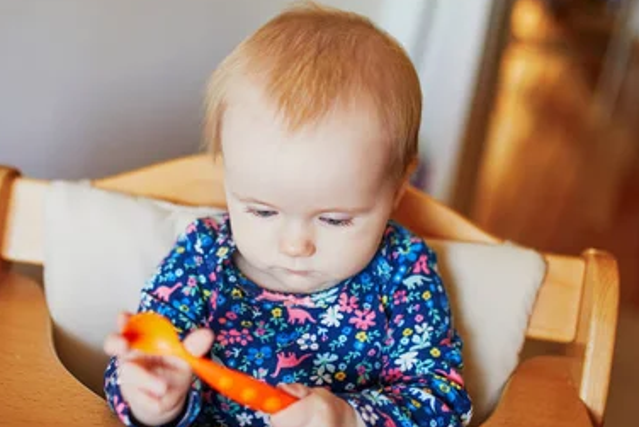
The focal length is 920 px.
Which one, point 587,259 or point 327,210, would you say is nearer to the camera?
point 327,210

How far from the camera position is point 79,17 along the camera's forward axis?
1.23 metres

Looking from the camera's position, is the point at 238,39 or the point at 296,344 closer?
the point at 296,344

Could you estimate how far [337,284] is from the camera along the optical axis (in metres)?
0.90

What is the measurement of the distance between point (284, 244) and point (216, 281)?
121 mm

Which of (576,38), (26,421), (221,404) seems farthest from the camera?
(576,38)

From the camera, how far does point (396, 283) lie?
2.97 feet

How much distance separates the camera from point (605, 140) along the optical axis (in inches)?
142

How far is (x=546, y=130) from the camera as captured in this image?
3.65 metres

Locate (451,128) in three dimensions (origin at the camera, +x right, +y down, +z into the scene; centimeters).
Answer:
(26, -17, 185)

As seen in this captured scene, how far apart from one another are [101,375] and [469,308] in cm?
38

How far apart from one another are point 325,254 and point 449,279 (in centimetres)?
21

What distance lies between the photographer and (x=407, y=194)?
41.0 inches

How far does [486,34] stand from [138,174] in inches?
40.4

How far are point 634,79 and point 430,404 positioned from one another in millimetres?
4020

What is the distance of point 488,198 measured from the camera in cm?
292

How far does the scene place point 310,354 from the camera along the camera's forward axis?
2.92 feet

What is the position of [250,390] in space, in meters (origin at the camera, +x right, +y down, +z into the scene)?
(-0.05, 0.13, 0.67)

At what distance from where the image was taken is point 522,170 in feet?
10.4

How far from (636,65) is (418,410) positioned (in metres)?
4.29

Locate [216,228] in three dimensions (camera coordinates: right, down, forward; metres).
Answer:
(-0.10, 0.02, 0.91)

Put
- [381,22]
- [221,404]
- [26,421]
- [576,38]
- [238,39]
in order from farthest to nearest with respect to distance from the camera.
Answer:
[576,38]
[381,22]
[238,39]
[221,404]
[26,421]

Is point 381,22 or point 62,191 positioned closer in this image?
point 62,191
